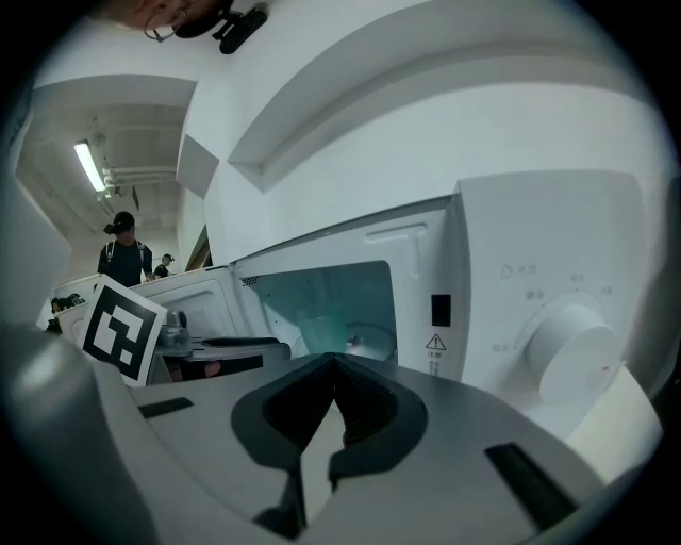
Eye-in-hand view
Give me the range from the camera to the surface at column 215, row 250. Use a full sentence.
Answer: The camera sees the surface at column 215, row 250 at a depth of 656 millimeters.
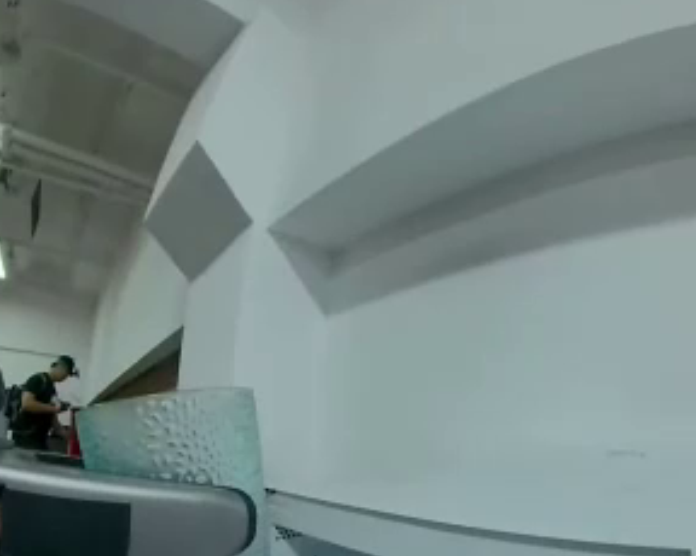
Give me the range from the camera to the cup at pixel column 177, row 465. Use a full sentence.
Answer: The camera sees the cup at pixel column 177, row 465 at a depth of 115 millimeters.
